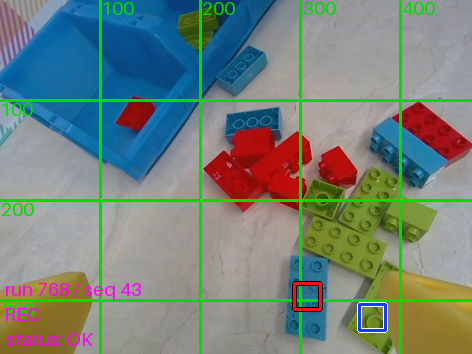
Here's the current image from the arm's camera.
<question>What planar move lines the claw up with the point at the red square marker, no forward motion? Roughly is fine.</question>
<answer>right 2 inches, down 5 inches</answer>
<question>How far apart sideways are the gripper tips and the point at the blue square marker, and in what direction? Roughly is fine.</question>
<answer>right 4 inches</answer>
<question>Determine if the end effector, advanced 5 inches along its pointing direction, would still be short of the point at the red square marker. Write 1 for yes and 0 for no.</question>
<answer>0</answer>
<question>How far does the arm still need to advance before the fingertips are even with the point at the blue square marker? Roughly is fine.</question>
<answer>about 3 inches</answer>
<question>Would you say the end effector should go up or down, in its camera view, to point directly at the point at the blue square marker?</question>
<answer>down</answer>
